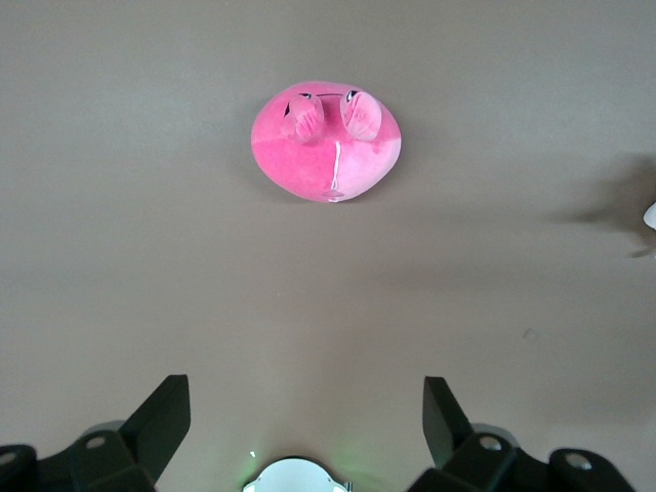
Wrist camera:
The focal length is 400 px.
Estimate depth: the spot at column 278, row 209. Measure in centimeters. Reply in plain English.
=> From the lens, the spot at column 278, row 209 is about 60.8 cm away.
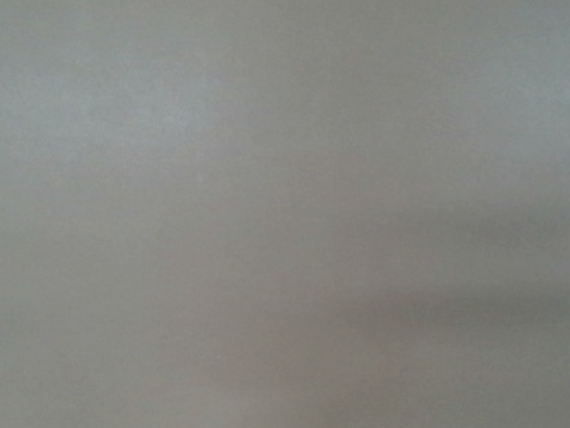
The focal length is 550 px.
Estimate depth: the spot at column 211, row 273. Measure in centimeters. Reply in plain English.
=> From the lens, the spot at column 211, row 273 is about 60.2 cm away.
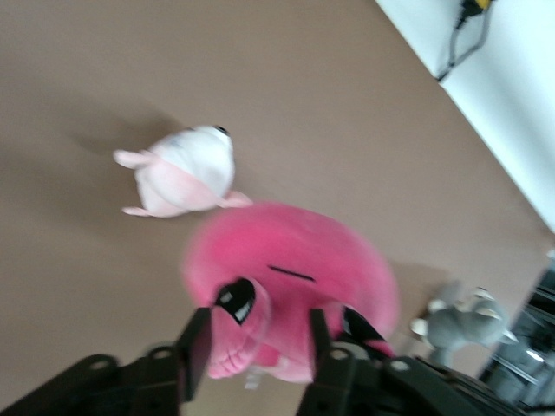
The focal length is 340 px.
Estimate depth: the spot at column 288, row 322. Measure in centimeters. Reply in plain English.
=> From the lens, the spot at column 288, row 322 is about 19.6 cm away.
